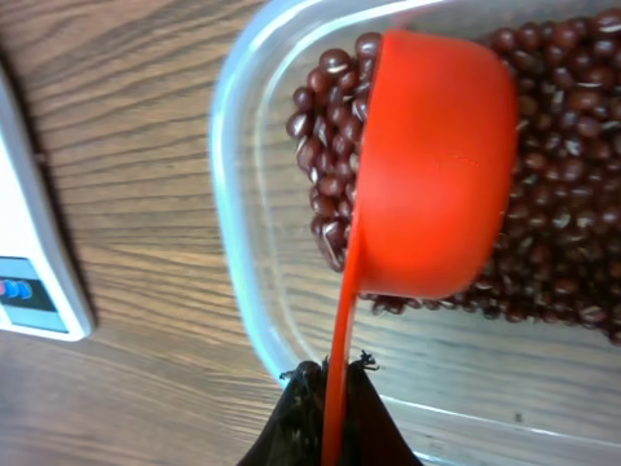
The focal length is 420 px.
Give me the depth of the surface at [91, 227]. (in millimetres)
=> 254 millimetres or so.
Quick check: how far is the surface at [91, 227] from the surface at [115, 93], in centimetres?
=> That's roughly 8.4 centimetres.
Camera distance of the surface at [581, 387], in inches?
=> Looks like 6.1 inches.
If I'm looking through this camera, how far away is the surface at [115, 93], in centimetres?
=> Its depth is about 21.2 centimetres.
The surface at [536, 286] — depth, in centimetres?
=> Approximately 12.8 centimetres.
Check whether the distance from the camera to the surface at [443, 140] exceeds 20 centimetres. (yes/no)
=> No
